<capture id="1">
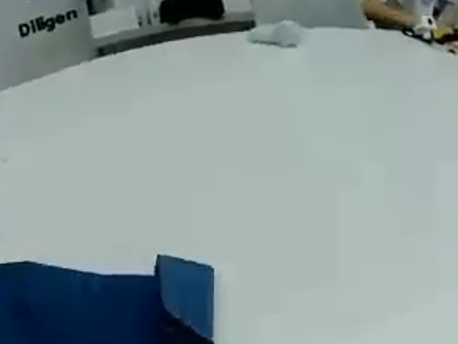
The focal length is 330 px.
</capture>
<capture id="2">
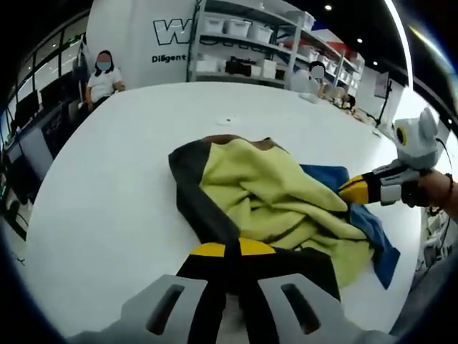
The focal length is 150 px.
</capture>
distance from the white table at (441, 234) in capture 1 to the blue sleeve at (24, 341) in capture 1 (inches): 11
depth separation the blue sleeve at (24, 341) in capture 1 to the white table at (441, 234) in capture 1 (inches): 2
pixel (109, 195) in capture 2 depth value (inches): 6
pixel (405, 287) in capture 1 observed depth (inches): 6
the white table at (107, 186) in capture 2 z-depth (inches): 7
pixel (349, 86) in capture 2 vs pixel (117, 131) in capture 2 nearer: pixel (117, 131) in capture 2
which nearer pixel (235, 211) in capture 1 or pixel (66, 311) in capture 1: pixel (66, 311) in capture 1
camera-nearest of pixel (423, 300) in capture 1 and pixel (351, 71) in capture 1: pixel (423, 300) in capture 1
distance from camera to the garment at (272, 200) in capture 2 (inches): 6
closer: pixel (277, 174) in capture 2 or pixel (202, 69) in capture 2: pixel (277, 174) in capture 2
